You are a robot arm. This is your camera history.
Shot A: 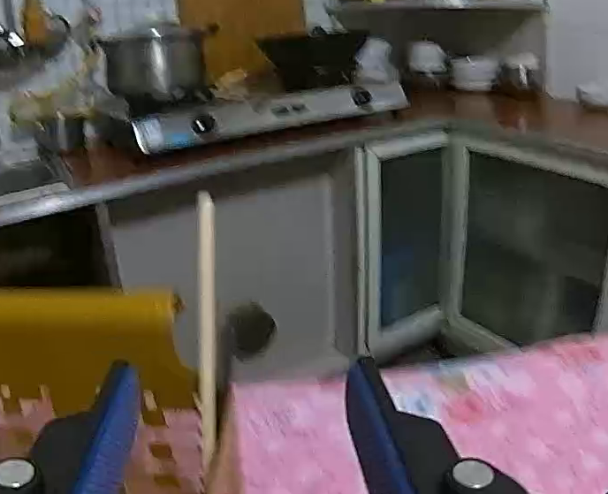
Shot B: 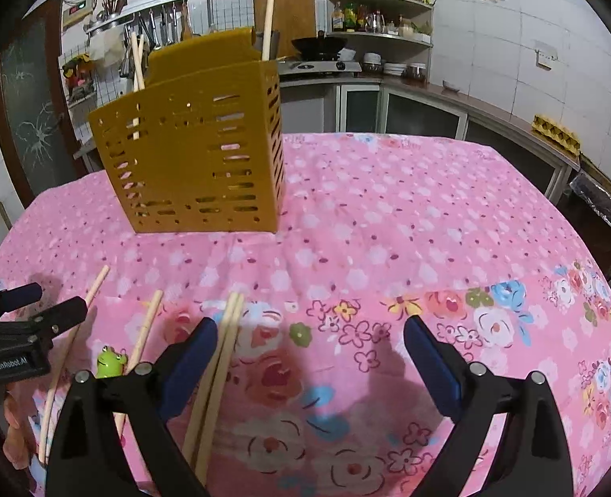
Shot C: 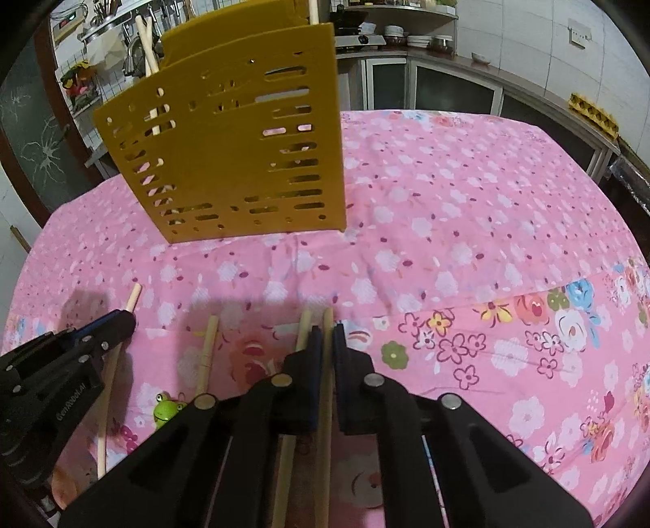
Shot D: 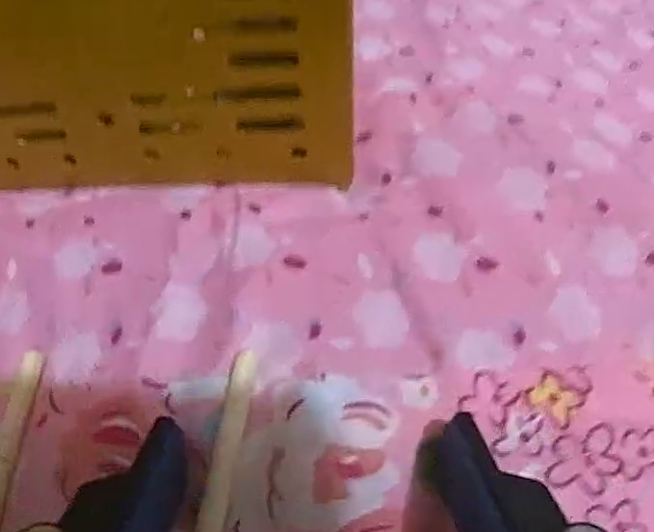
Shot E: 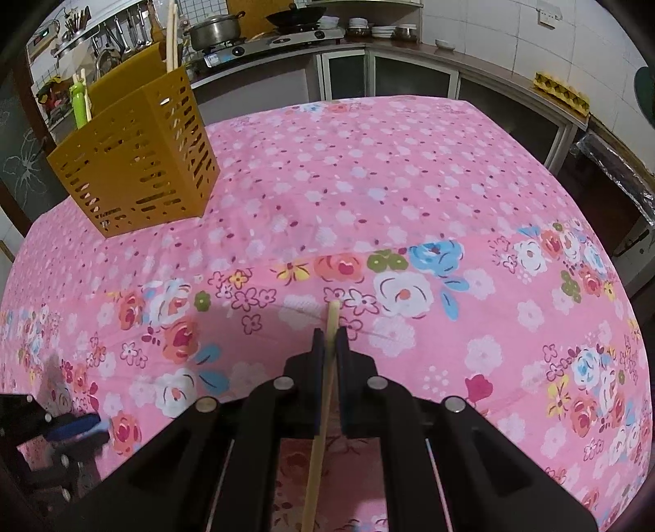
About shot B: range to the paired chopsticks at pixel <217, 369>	117 millimeters
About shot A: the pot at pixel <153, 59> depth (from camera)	1123 millimeters
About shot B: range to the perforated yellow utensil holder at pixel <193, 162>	154 millimeters
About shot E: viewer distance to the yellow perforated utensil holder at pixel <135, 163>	147 millimeters
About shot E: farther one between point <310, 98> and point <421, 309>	point <310, 98>
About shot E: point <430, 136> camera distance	255 millimeters
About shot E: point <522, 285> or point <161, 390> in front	point <161, 390>
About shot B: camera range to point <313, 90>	1017 millimeters
